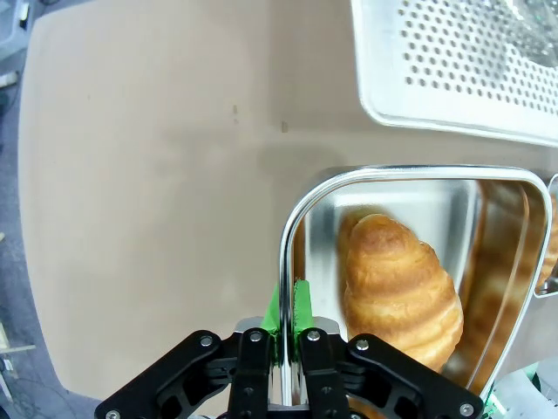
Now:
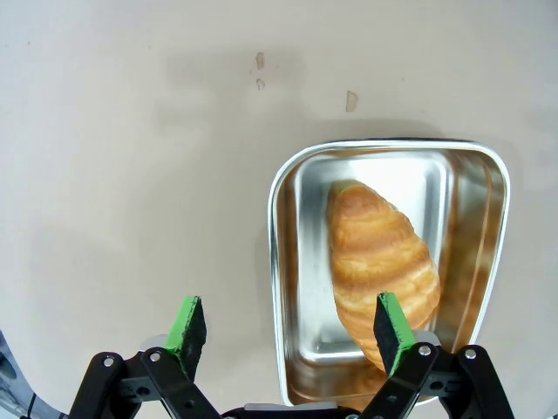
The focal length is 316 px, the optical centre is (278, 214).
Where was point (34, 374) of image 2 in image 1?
[64, 356]
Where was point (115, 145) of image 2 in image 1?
[154, 159]
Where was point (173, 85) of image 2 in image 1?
[189, 124]
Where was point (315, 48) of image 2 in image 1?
[263, 101]
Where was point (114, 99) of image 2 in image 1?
[154, 133]
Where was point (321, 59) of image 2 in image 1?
[267, 106]
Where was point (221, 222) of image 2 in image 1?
[219, 200]
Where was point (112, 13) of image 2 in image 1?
[150, 83]
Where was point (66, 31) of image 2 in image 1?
[119, 92]
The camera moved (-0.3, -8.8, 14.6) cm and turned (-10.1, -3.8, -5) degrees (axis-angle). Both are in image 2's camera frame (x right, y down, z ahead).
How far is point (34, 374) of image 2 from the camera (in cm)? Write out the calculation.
Same point in image 1: (64, 356)
Lens distortion: too large to triangulate
Depth by eye ≈ 28.7 cm
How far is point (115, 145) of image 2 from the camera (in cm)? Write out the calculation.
Same point in image 1: (154, 159)
Lens distortion: too large to triangulate
Depth by eye ≈ 18.9 cm
